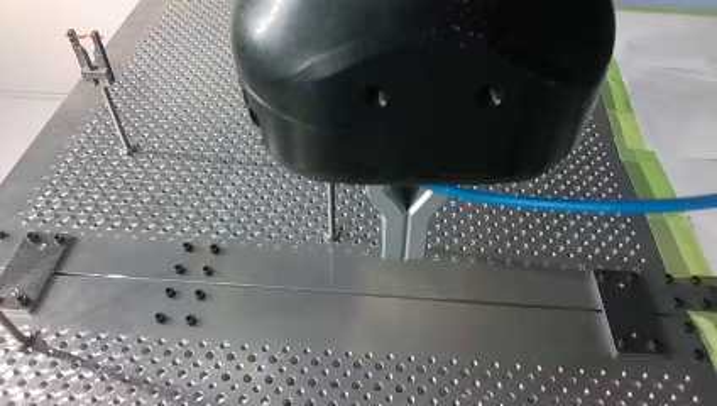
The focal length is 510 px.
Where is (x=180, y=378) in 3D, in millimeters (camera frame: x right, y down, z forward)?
(-167, 150, 472)

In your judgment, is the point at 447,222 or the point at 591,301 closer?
the point at 591,301

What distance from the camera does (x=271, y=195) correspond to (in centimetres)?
63.3

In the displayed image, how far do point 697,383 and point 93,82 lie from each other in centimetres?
70.9

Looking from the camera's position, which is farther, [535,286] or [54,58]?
[54,58]

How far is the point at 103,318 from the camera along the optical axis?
0.51 m

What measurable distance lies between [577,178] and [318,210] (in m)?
0.34

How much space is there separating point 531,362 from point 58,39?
182.3 centimetres

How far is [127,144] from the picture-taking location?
0.67 m

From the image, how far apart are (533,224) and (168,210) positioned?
0.43m

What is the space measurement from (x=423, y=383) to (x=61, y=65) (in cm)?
182.6

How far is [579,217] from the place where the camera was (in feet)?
2.04

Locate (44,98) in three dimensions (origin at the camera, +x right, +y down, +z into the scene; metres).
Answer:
(-1.165, -0.424, 1.891)

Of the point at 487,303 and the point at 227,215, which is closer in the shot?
the point at 487,303

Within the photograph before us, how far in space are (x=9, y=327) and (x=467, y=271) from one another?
1.472 feet

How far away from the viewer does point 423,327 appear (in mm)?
515

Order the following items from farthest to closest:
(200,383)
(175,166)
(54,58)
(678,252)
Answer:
(54,58), (175,166), (678,252), (200,383)

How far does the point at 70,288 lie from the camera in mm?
535

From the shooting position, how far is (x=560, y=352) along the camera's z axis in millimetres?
501

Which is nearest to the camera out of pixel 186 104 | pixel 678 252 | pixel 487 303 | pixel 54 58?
pixel 487 303

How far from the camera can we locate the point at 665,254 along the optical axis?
1.922 ft

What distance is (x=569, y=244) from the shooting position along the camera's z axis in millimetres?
593

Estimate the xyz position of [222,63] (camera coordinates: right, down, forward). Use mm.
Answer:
(-226, -243, 829)
